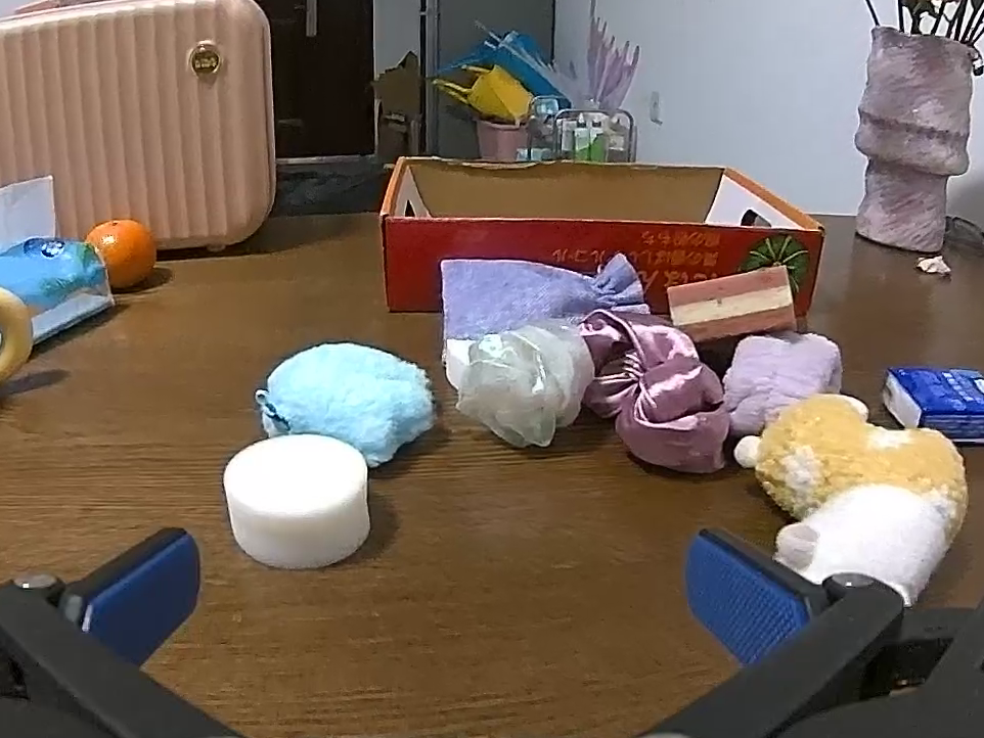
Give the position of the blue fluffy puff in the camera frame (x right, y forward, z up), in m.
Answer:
-0.043, 0.366, -0.023
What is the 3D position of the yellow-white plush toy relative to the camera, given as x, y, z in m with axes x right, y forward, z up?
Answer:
0.164, 0.252, -0.058
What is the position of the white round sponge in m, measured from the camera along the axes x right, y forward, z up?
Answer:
-0.060, 0.297, -0.058
